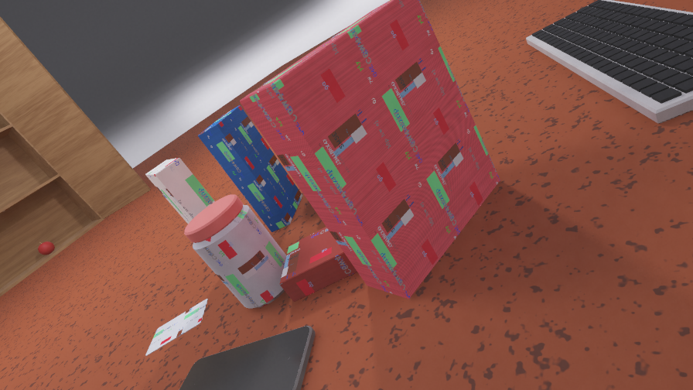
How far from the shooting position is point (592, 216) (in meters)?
0.305

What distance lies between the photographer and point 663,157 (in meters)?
0.317

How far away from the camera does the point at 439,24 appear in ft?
4.745

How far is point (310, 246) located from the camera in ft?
1.479

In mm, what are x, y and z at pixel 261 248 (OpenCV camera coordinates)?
(-94, 58, 436)

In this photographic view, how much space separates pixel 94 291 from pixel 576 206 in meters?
0.993

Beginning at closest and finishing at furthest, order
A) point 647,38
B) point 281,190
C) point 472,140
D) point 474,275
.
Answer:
point 474,275, point 472,140, point 647,38, point 281,190

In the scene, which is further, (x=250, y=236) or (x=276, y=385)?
(x=250, y=236)

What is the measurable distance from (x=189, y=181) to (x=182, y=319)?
19.6cm

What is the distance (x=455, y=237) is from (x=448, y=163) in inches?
2.75

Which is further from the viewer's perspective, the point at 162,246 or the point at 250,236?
the point at 162,246

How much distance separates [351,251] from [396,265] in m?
0.046

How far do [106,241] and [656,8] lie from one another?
5.222 ft

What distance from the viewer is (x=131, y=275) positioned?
2.833 ft

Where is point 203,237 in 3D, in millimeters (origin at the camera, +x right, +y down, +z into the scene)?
(-149, 45, 413)

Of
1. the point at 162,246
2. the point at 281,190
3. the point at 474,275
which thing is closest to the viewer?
the point at 474,275

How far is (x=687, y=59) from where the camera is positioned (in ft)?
1.253

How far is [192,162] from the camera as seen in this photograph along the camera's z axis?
197.7cm

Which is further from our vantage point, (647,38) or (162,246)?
(162,246)

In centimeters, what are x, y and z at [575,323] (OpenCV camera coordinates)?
(14.0, 7.8, 24.2)

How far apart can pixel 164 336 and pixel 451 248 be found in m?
0.399

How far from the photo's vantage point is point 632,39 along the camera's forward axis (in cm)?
48.6

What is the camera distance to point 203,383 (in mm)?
380
